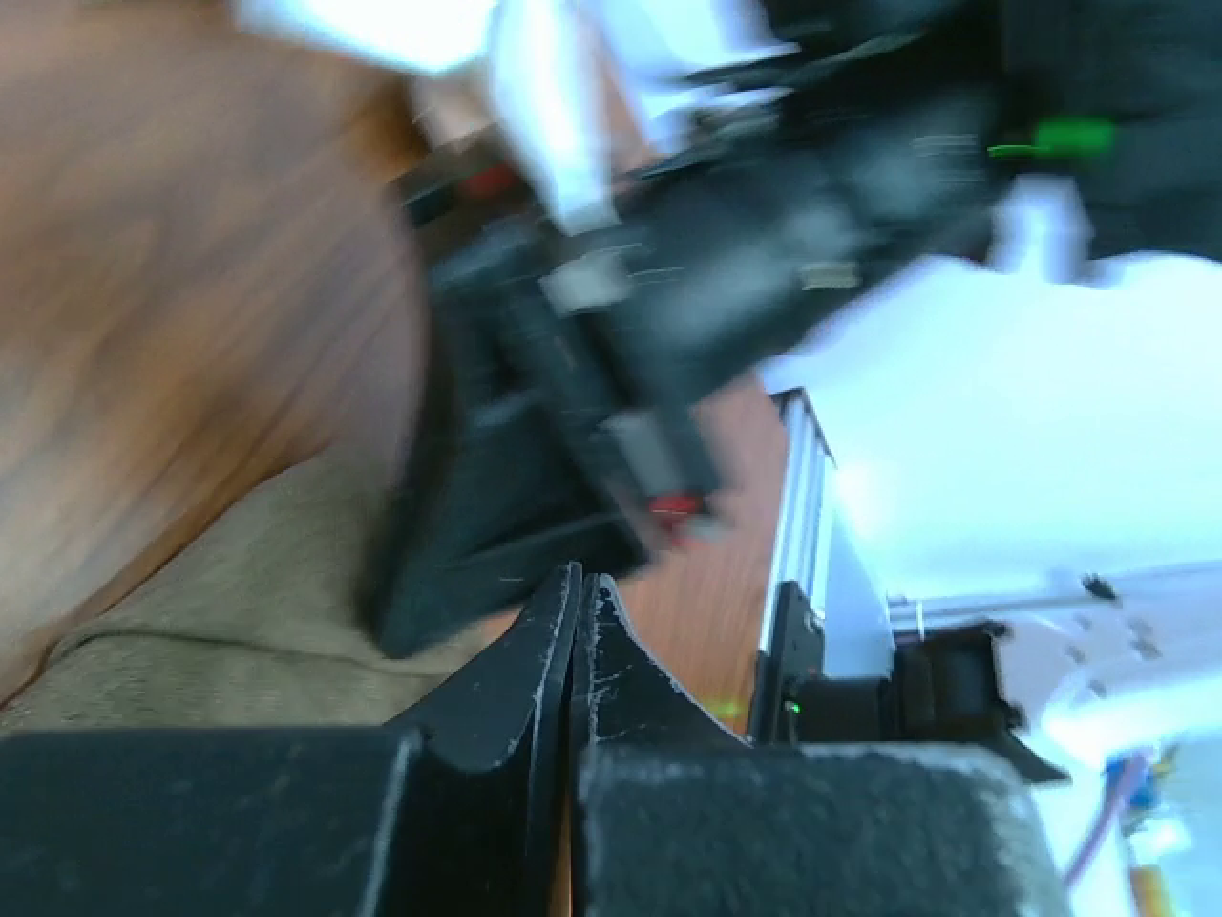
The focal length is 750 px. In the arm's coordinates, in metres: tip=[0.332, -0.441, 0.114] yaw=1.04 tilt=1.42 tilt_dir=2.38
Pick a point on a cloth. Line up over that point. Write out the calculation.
Cloth: pixel (243, 635)
Going straight down, the gripper lands at: (297, 645)
Error right in the image ≈ -0.015 m
Error up in the image ≈ -0.001 m
Image right, in the arm's axes = (cos(yaw), sin(yaw)) = (cos(1.04), sin(1.04)) = (0.506, 0.862)
Image up, in the arm's axes = (-sin(yaw), cos(yaw)) = (-0.862, 0.506)
Move = error right × image right + error up × image up = -0.015 × (0.506, 0.862) + (-0.001) × (-0.862, 0.506) = (-0.007, -0.013) m
Target = tip + move = (0.332, -0.441) + (-0.007, -0.013) = (0.325, -0.454) m
Distance to move = √((-0.007)² + (-0.013)²) = 0.015 m
Already lined up (within 0.02 m)? 0.015 < 0.02, so yes
